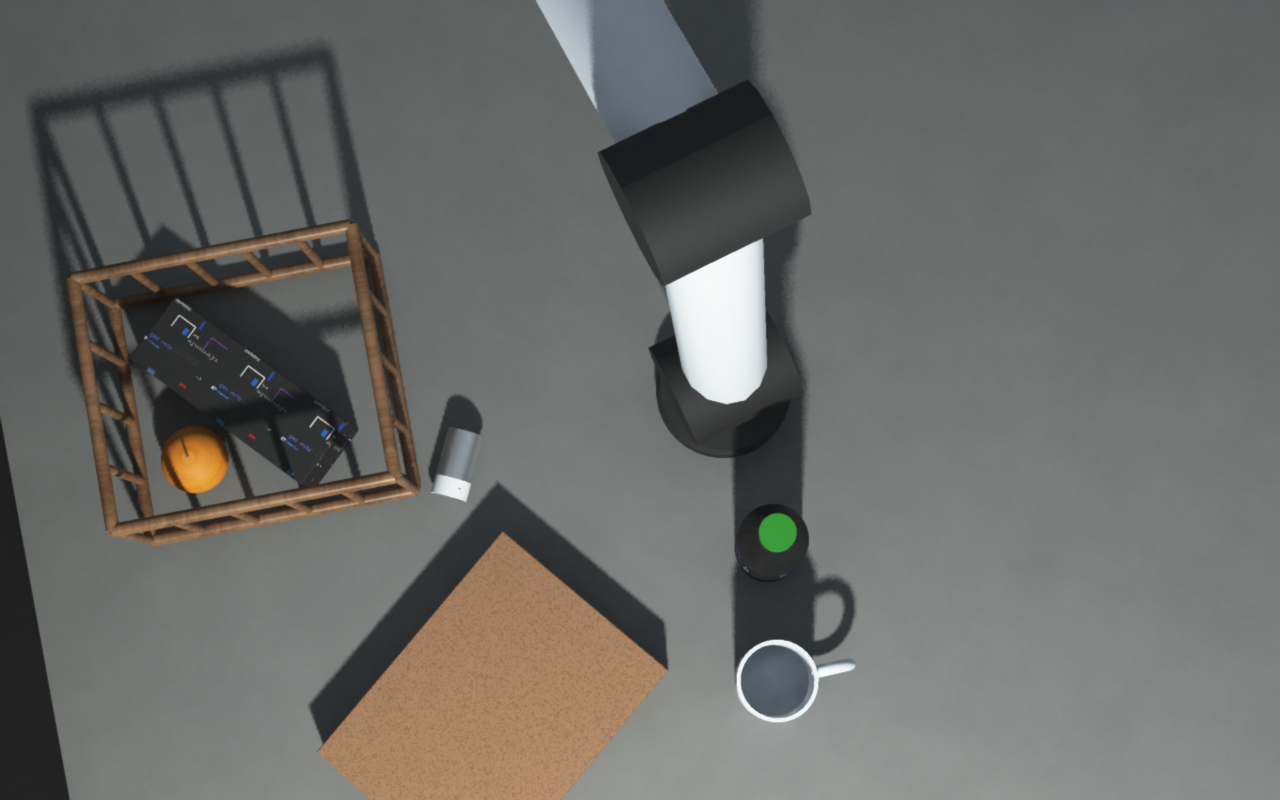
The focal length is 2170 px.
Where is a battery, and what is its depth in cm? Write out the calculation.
Position in the image: (457, 464)
Endpoints: (448, 497), (467, 430)
Size in pixels = sqrt((467 - 448)^2 + (497 - 430)^2) = 70 px
Real size ≈ 6.3 cm
Distance from the camera = focal length * real size / size in pixels = 2170 * 6.3 / 70 = 195.3 cm
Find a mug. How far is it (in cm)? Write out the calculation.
Position in the image: (781, 679)
Endpoints: (781, 721), (800, 648)
Size in pixels = sqrt((800 - 781)^2 + (721 - 648)^2) = 75 px
Real size ≈ 6.7 cm
Distance from the camera = focal length * real size / size in pixels = 2170 * 6.7 / 75 = 193.9 cm
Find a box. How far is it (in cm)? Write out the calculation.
Position in the image: (243, 393)
Endpoints: (152, 326), (334, 460)
Size in pixels = sqrt((334 - 152)^2 + (460 - 326)^2) = 226 px
Real size ≈ 20.1 cm
Distance from the camera = focal length * real size / size in pixels = 2170 * 20.1 / 226 = 193.0 cm
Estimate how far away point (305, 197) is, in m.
2.011
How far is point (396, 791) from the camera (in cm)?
189.4
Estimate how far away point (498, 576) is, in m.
1.915
